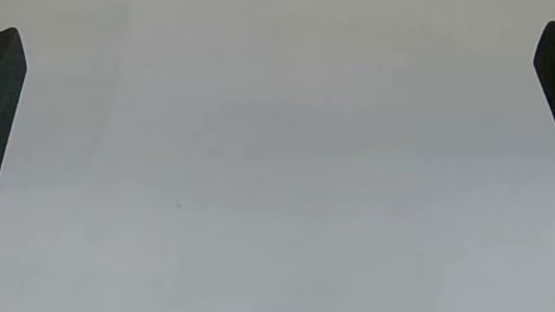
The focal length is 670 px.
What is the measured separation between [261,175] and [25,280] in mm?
130

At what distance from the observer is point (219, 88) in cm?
40.4

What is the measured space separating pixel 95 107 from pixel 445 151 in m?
0.201

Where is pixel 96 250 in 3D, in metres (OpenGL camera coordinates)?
(-0.085, -0.044, -0.314)

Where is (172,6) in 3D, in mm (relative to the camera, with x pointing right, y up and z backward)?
(-74, 105, -459)

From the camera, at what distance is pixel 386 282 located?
1.075 feet

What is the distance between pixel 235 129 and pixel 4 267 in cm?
14.4

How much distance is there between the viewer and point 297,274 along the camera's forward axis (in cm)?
32.3

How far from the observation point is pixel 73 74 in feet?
1.294

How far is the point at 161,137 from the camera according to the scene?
370mm

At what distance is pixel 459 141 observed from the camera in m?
0.403

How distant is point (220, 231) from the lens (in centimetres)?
33.3

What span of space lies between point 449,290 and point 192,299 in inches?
4.71

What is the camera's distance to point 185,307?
11.89 inches

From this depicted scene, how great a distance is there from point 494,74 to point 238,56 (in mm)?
169

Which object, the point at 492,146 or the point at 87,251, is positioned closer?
the point at 87,251

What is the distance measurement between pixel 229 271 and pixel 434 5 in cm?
28.5

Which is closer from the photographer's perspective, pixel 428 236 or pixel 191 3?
pixel 428 236

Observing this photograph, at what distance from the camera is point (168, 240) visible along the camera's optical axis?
32.4 cm

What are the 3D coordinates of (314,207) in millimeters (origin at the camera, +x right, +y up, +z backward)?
(18, -25, -353)
